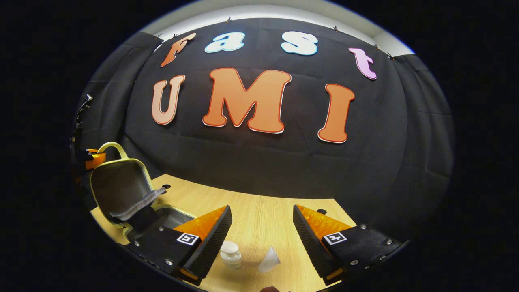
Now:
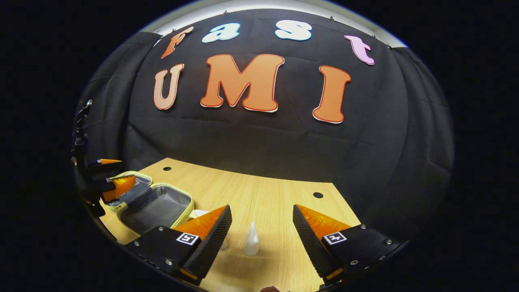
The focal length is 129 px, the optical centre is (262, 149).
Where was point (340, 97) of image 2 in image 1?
[344, 117]
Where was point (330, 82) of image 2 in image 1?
[336, 101]
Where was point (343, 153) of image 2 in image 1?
[345, 170]
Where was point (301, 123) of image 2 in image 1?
[306, 144]
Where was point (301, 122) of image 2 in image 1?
[306, 143]
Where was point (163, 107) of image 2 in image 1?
[162, 122]
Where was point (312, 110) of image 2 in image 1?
[318, 131]
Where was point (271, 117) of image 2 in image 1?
[276, 138]
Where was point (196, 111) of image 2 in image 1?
[197, 129]
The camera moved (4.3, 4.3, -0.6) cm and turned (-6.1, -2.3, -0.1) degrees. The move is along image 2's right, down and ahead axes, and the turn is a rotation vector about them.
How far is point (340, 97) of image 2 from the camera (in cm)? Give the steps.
Match in image 1: (344, 117)
Lens distortion: too large to triangulate
Estimated depth: about 43.5 cm
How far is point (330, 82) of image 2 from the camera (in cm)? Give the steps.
Match in image 1: (336, 101)
Lens distortion: too large to triangulate
Estimated depth: about 41.6 cm
